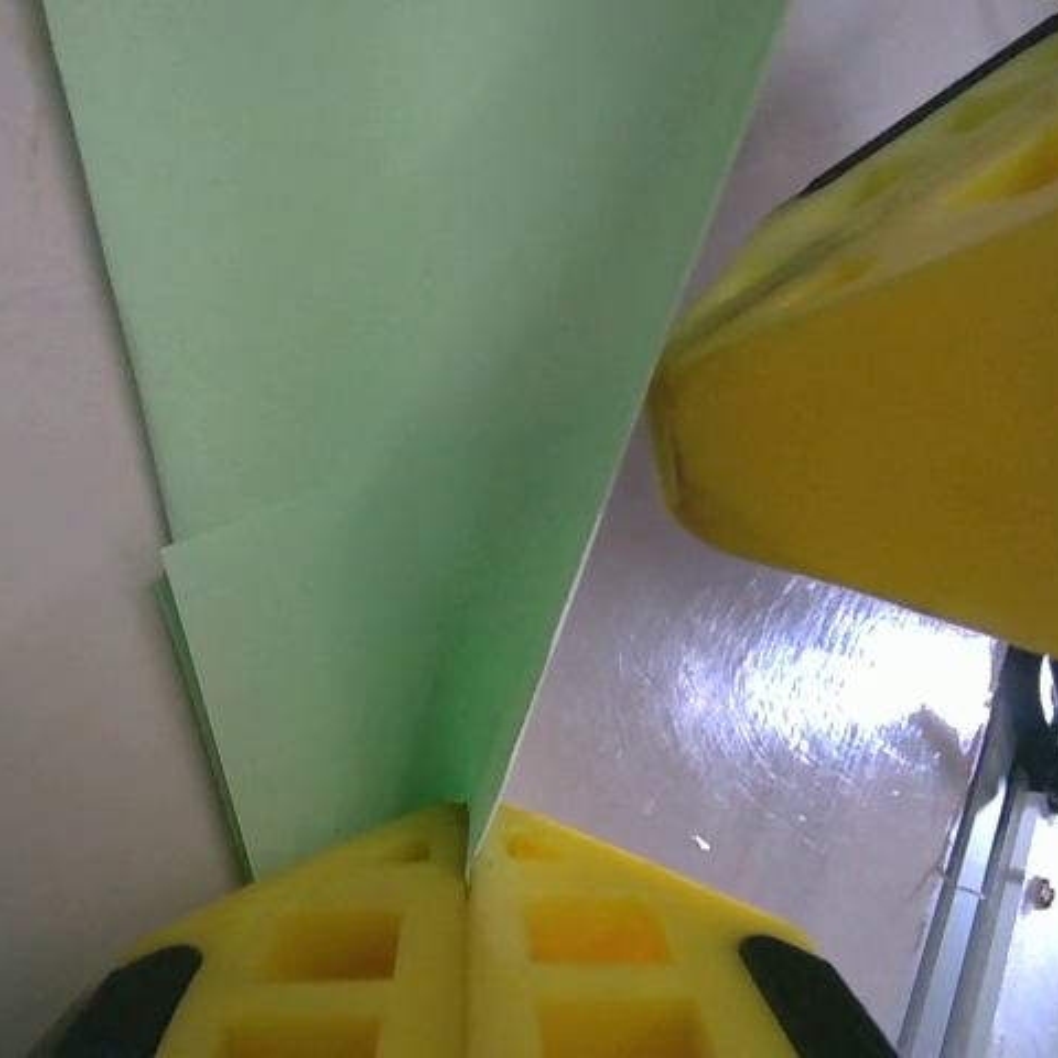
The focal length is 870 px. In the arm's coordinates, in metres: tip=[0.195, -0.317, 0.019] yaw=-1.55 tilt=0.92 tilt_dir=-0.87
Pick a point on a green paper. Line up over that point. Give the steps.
Green paper: pixel (402, 230)
Going straight down, the gripper lands at: (433, 840)
Offset right in the picture ≈ -0.006 m
Offset up in the picture ≈ 0.068 m
Picture right, in the arm's axes = (cos(yaw), sin(yaw)) = (cos(-1.55), sin(-1.55)) = (0.021, -1.000)
Picture up, in the arm's axes = (-sin(yaw), cos(yaw)) = (1.000, 0.021)
Move = offset right · picture right + offset up · picture up = -0.006 · (0.021, -1.000) + 0.068 · (1.000, 0.021) = (0.068, 0.007) m
Goal = tip + move = (0.195, -0.317) + (0.068, 0.007) = (0.263, -0.310) m
Distance to move = √(0.068² + 0.007²) = 0.068 m
Already lined up (within 0.02 m)? 0.068 ≥ 0.02, so no
